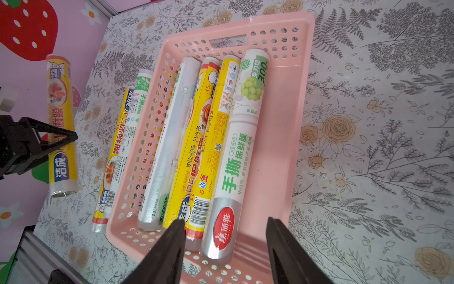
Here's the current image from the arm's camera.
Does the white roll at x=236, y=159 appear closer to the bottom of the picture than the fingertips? no
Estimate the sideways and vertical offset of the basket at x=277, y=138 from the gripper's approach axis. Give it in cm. right 8.7 centimeters / down 2.7 centimeters
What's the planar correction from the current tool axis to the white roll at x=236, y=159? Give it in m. right 0.016 meters / down 0.039 meters
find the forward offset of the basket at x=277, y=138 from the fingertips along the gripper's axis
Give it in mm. 174 millimeters
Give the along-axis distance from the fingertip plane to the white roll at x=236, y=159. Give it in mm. 131 millimeters
